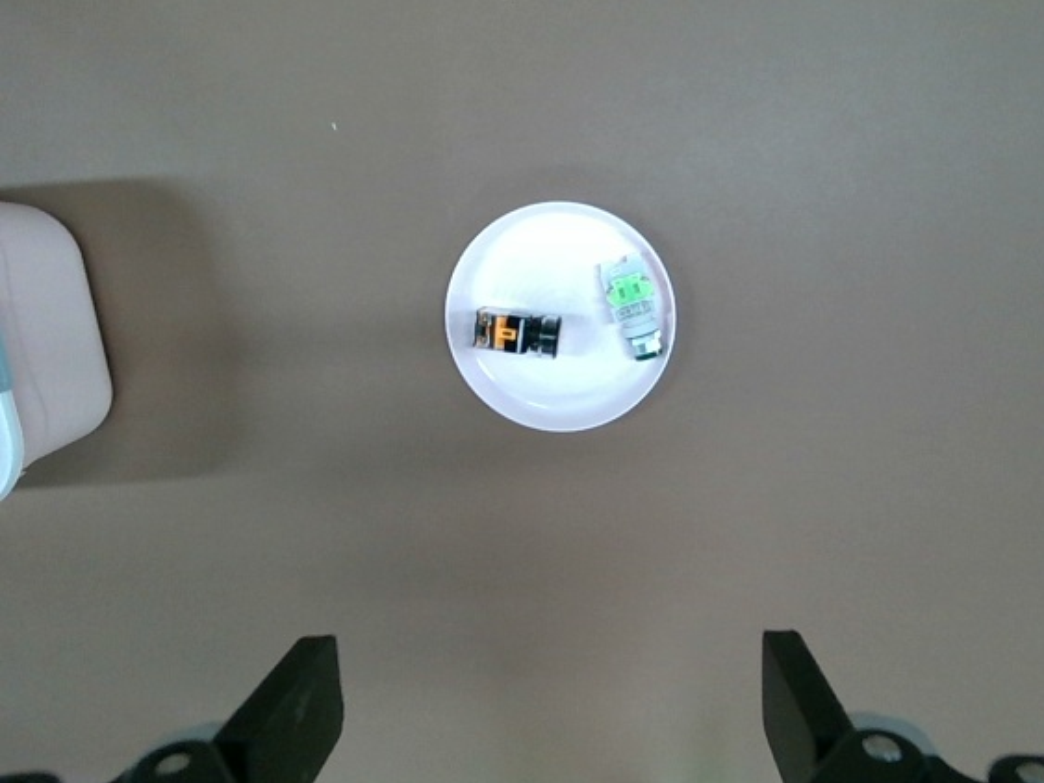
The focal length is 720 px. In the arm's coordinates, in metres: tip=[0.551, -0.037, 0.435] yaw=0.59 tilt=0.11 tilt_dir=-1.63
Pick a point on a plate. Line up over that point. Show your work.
Plate: pixel (533, 262)
Spot straight below the gripper: (615, 349)
Error right in the image ≈ -0.066 m
Error up in the image ≈ 0.071 m
Image right, in the arm's axes = (cos(yaw), sin(yaw)) = (cos(0.59), sin(0.59)) = (0.831, 0.556)
Image up, in the arm's axes = (-sin(yaw), cos(yaw)) = (-0.556, 0.831)
Move = error right × image right + error up × image up = -0.066 × (0.831, 0.556) + 0.071 × (-0.556, 0.831) = (-0.094, 0.022) m
Target = tip + move = (0.551, -0.037) + (-0.094, 0.022) = (0.457, -0.015) m
Distance to move = √((-0.094)² + 0.022²) = 0.097 m
Lined up before moving (within 0.02 m)? 0.097 ≥ 0.02, so no
